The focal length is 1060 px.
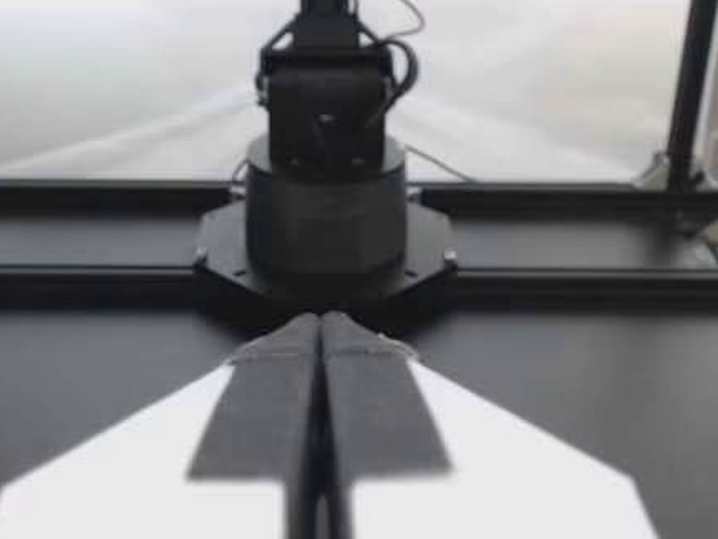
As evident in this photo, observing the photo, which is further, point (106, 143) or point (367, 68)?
point (106, 143)

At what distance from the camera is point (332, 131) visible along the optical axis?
27.34 inches

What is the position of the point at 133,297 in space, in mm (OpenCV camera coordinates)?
(-169, 21, 791)

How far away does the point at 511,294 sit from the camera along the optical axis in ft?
2.61

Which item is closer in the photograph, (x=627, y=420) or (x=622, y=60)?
(x=627, y=420)

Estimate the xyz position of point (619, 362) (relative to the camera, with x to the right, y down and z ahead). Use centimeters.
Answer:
(17.5, 6.3, 71.6)

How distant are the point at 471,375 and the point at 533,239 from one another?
0.22m

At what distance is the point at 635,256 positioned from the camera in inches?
33.67

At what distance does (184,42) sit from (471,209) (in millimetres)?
326

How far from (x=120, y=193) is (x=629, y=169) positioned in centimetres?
48.5

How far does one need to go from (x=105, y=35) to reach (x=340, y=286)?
0.42 metres

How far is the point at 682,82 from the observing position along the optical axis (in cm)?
90.9

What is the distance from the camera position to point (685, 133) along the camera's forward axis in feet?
3.02

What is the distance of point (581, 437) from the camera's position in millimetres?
643

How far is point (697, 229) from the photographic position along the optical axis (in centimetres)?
90.9

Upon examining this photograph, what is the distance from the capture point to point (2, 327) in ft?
2.46

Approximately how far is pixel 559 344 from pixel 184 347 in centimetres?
25.9

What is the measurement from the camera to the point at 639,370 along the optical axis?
70.8 centimetres

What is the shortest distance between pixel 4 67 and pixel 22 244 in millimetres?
234

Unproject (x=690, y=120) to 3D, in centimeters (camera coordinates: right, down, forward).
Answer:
(28.4, -12.8, 91.6)
